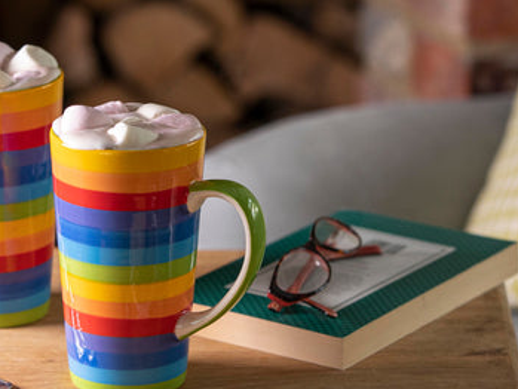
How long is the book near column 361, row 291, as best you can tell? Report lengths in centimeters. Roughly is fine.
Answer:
Around 20 centimeters.
